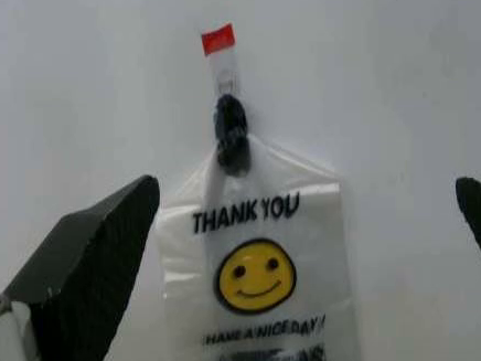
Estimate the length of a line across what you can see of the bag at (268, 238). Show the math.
Real span: about 29.1 cm
Edge pixels: (160, 252), (342, 230)
Apparent span = sqrt((342 - 160)^2 + (252 - 230)^2) = 183 px
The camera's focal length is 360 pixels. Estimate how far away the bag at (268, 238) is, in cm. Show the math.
Depth = focal length * real span / apparent span = 360 * 29.1 / 183 = 57.2 cm
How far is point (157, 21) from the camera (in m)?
0.556
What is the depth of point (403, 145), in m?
0.535
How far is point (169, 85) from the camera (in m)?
0.567
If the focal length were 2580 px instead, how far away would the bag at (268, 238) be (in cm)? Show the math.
Depth = focal length * real span / apparent span = 2580 * 29.1 / 183 = 410.3 cm
